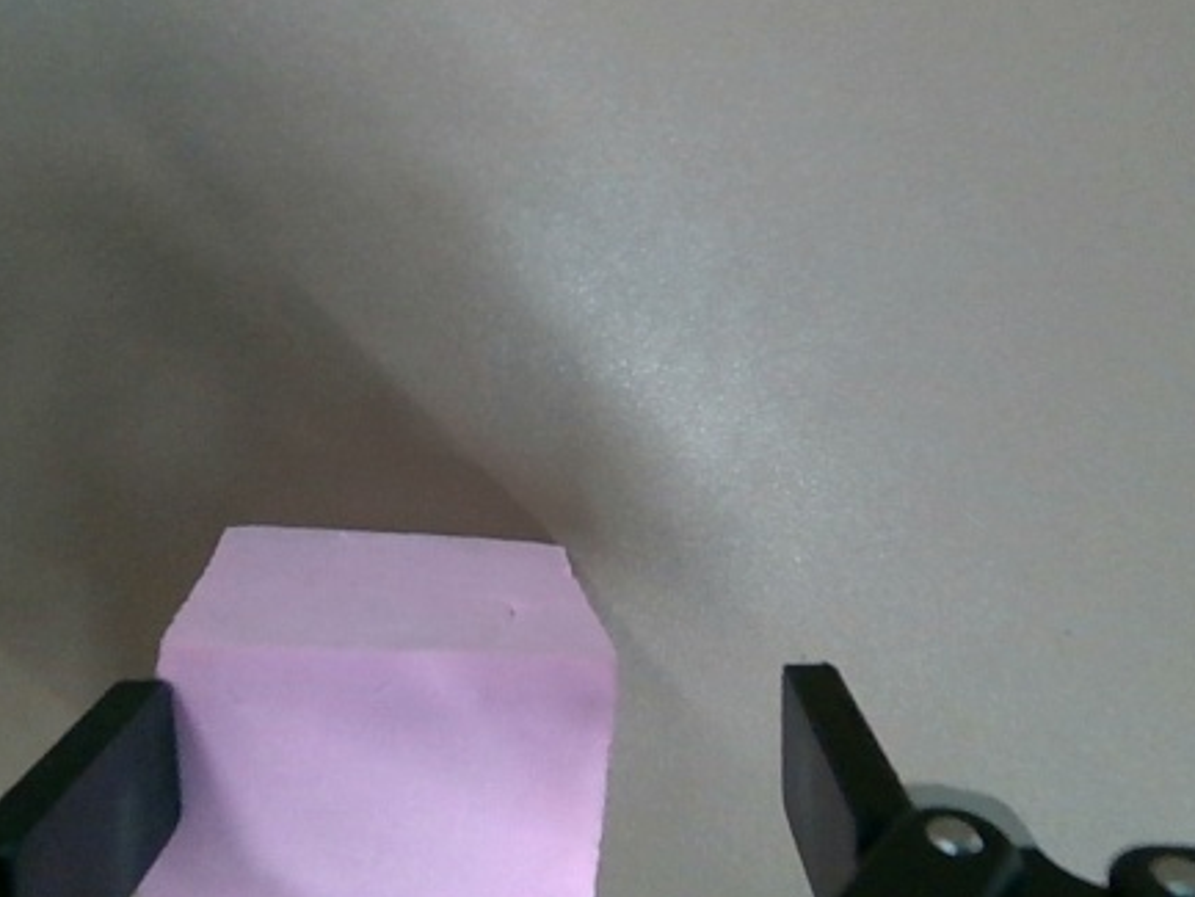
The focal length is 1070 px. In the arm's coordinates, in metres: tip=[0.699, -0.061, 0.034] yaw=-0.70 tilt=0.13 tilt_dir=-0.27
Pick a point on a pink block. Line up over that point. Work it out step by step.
Pink block: pixel (396, 699)
Spot straight below the gripper: (483, 685)
Gap right in the image ~ -0.013 m
Gap up in the image ~ 0.006 m
Image right, in the arm's axes = (cos(yaw), sin(yaw)) = (cos(-0.70), sin(-0.70)) = (0.765, -0.644)
Image up, in the arm's axes = (-sin(yaw), cos(yaw)) = (0.644, 0.765)
Move = gap right * image right + gap up * image up = -0.013 * (0.765, -0.644) + 0.006 * (0.644, 0.765) = (-0.006, 0.013) m
New position = tip + move = (0.699, -0.061) + (-0.006, 0.013) = (0.693, -0.048) m
Distance to move = sqrt((-0.006)**2 + 0.013**2) = 0.014 m
Lined up before moving (within 0.02 m)? 0.014 < 0.02, so yes
